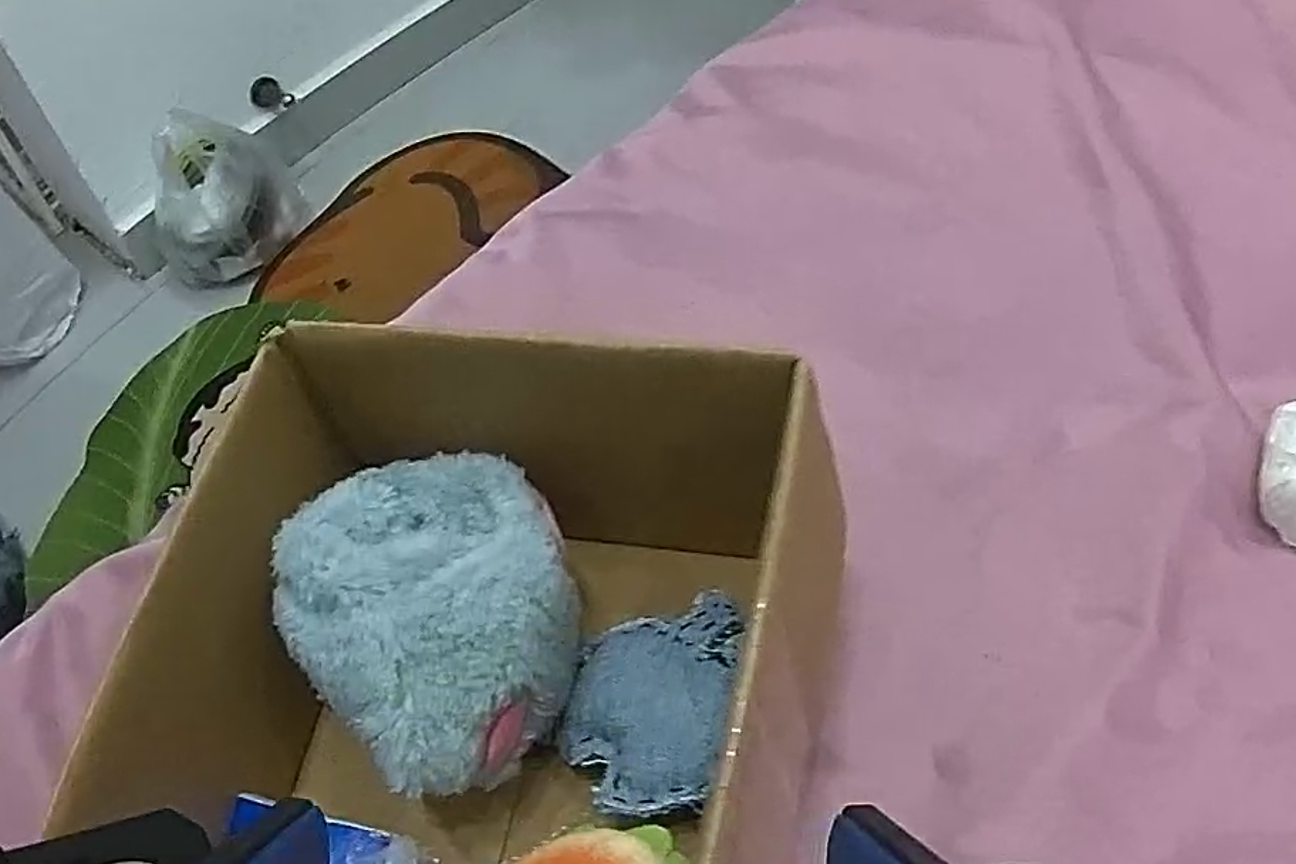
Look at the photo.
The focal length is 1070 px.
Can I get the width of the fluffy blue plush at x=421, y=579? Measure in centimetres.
roughly 7.2 centimetres
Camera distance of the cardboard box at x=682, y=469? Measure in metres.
roughly 0.290 metres
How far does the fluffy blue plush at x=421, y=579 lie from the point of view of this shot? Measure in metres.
roughly 0.256 metres
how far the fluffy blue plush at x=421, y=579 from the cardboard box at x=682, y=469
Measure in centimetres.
roughly 8.1 centimetres
